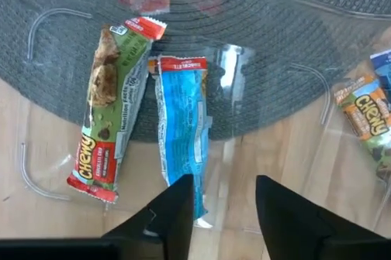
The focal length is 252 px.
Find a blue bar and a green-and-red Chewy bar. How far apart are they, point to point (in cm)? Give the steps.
Blue bar: at (183, 131), depth ≈ 16.7 cm
Green-and-red Chewy bar: at (111, 109), depth ≈ 16.1 cm
Gap in the image plane ≈ 4.8 cm
Depth gap = 16.7 - 16.1 = 0.6 cm
Distance = √(gap in the image plane² + depth gap²) = √(4.8² + 0.6²) = 4.8 cm
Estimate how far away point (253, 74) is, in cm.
18.9
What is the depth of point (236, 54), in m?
0.18
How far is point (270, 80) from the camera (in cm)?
19.0
